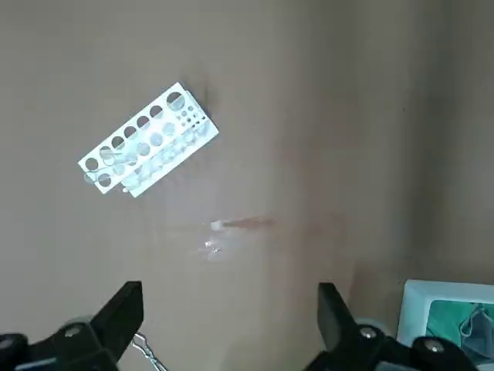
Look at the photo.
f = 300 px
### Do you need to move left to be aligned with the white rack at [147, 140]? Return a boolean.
True

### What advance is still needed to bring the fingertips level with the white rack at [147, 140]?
Roughly 35.7 centimeters.

